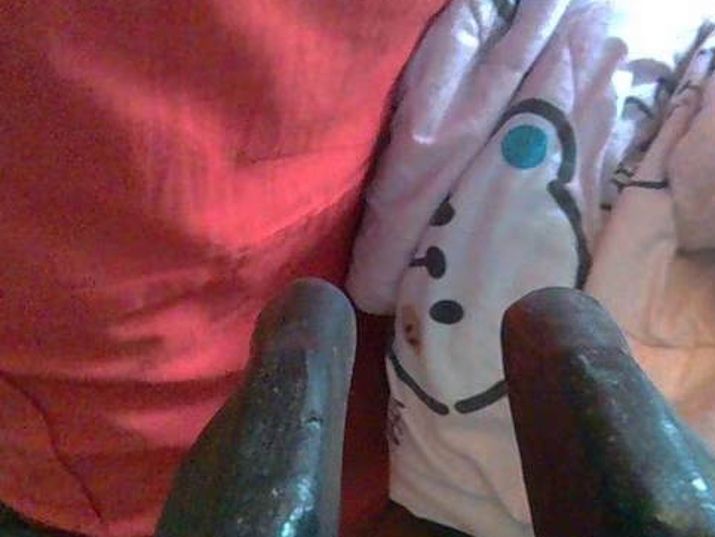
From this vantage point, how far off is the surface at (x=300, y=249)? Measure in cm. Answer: 34.1 centimeters
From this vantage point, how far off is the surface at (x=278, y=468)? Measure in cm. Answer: 6.0 centimeters
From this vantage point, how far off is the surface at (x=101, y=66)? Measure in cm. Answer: 16.8 centimeters
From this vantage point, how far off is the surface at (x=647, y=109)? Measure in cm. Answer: 35.6 centimeters
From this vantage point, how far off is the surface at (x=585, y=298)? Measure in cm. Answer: 9.5 centimeters
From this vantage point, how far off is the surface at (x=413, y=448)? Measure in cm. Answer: 43.7 centimeters
